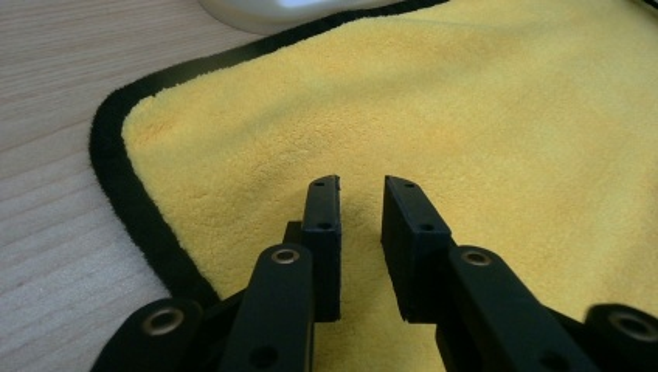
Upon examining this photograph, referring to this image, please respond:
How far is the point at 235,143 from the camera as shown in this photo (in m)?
0.121

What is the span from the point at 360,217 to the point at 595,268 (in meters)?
0.096

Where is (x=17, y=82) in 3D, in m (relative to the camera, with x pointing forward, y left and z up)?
(0.117, 0.109, 0.036)

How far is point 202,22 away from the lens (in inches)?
5.97

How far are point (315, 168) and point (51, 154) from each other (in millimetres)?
86

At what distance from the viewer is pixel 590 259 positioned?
13.2cm

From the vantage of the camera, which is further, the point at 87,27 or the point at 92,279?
the point at 87,27

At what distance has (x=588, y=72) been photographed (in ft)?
0.665

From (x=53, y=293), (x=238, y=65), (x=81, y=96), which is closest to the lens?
(x=53, y=293)

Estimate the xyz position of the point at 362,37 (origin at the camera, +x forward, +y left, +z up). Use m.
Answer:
(0.170, -0.017, 0.075)

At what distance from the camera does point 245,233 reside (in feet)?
0.353

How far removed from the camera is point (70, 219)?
99 millimetres

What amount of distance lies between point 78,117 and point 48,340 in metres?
0.072

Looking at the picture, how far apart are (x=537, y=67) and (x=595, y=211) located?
3.65 inches

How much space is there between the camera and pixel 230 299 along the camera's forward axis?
0.067m

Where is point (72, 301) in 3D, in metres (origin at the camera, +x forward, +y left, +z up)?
(0.089, 0.069, -0.031)

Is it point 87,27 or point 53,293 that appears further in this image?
point 87,27

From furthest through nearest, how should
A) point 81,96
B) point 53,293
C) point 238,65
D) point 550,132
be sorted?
point 550,132, point 238,65, point 81,96, point 53,293

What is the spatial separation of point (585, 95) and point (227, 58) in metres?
0.195

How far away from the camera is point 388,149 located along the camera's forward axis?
0.138 meters

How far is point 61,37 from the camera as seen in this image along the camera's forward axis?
0.130m

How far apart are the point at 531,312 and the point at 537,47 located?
20.8 centimetres

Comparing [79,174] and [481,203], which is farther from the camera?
[481,203]
